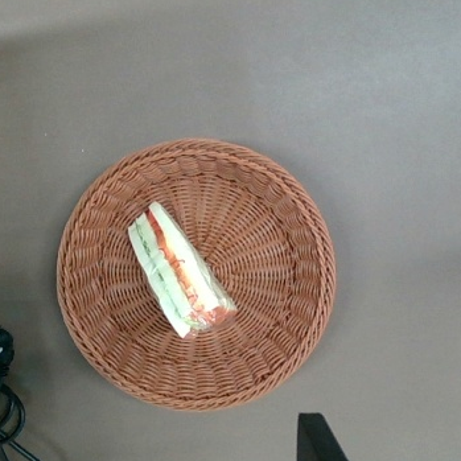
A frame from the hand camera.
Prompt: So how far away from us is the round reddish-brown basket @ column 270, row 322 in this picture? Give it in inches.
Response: roughly 23.2 in

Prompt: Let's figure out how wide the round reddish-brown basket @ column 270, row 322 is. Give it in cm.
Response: roughly 29.2 cm

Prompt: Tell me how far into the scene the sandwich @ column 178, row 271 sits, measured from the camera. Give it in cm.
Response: roughly 49.3 cm

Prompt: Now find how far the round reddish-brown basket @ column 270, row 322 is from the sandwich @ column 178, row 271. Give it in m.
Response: roughly 0.150 m

